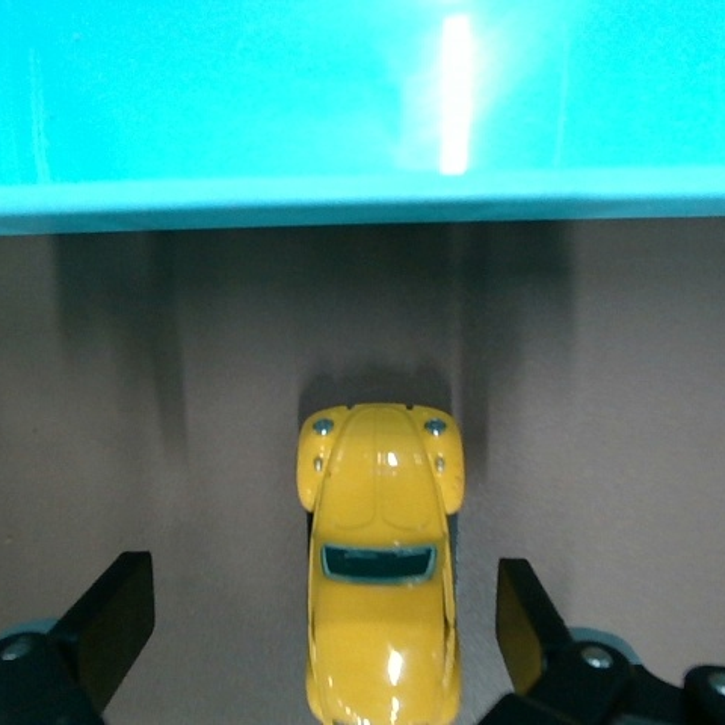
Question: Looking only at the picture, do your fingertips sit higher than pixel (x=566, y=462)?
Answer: No

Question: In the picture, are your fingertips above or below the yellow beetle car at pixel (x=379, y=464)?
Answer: Below

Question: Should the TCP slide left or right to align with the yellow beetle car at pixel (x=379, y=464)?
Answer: Right

